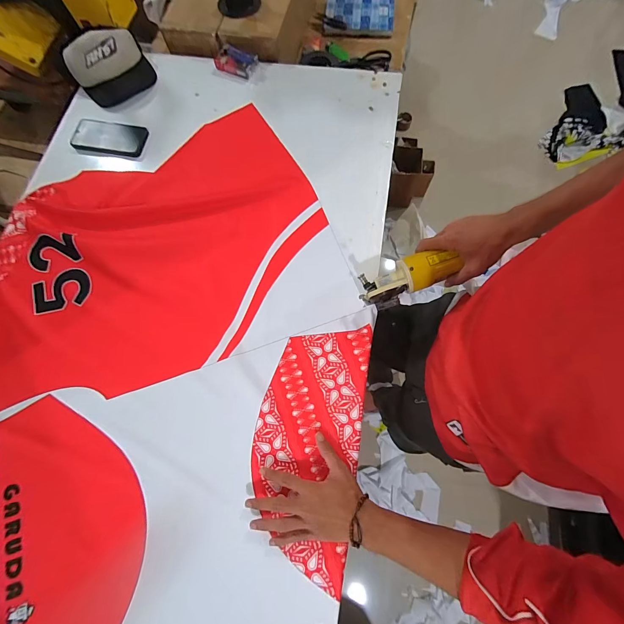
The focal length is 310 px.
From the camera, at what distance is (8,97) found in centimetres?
94.1

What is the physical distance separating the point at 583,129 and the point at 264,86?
1706 mm

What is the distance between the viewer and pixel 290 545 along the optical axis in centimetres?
47.1

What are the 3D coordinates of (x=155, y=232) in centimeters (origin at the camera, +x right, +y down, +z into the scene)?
(-32.1, -16.3, 63.3)

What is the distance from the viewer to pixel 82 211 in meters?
0.651

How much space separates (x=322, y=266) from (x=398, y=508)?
1041 mm

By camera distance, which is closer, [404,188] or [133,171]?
[133,171]

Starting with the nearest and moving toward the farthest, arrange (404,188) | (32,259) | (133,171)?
(32,259) → (133,171) → (404,188)

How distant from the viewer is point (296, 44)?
2.798 feet

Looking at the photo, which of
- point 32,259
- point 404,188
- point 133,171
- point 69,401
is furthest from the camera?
point 404,188

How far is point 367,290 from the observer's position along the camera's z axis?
1.719 ft

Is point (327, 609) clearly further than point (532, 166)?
No

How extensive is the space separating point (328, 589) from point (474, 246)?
554mm

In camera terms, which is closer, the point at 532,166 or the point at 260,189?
the point at 260,189

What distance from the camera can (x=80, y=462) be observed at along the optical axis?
51.6 cm

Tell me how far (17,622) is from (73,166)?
846mm

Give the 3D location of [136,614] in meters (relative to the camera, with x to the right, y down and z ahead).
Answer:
(-0.252, 0.436, 0.444)

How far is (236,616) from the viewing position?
442 millimetres

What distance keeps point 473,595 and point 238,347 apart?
0.454 metres

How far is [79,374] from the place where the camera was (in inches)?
22.19

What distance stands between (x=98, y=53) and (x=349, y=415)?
39.42 inches

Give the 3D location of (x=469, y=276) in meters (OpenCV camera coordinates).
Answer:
(0.251, -0.057, 0.491)

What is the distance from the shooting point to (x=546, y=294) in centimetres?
28.2
